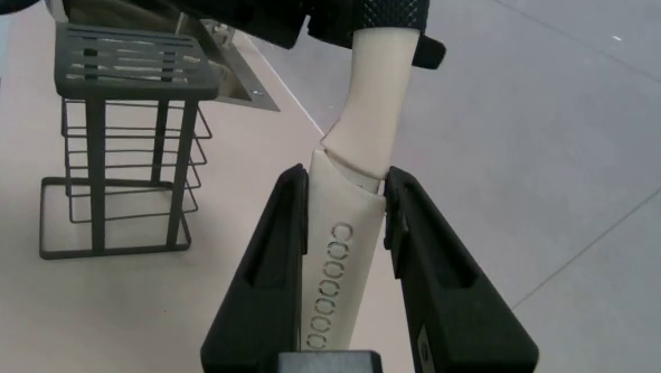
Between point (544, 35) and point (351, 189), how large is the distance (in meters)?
0.517

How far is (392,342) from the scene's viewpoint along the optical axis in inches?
17.26

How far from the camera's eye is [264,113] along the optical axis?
2.418 feet

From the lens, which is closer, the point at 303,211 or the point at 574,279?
the point at 303,211

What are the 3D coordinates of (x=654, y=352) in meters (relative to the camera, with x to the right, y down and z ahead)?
(0.356, 0.182, 0.411)

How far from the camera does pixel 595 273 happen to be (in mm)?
453

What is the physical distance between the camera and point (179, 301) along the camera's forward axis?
1.238 ft

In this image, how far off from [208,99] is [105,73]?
8.2 cm

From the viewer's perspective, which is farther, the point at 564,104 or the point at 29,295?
the point at 564,104

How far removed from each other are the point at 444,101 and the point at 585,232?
0.949ft

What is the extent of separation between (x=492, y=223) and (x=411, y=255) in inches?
20.55

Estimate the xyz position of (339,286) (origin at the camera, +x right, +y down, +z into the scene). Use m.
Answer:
(0.003, 0.034, 0.124)

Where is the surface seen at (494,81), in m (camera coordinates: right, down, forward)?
(0.244, -0.157, 0.553)

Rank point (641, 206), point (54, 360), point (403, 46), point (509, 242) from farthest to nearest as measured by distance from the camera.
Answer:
1. point (509, 242)
2. point (641, 206)
3. point (54, 360)
4. point (403, 46)

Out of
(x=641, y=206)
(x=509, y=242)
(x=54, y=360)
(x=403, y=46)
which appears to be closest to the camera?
(x=403, y=46)

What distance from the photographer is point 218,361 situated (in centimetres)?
6.2

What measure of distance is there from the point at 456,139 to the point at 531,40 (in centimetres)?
17.2

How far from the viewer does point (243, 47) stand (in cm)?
100.7

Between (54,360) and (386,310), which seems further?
(386,310)

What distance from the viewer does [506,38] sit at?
53.8cm

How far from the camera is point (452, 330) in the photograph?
2.68 inches

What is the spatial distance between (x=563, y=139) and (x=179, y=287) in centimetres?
50.0

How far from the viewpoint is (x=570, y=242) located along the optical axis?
0.475 meters
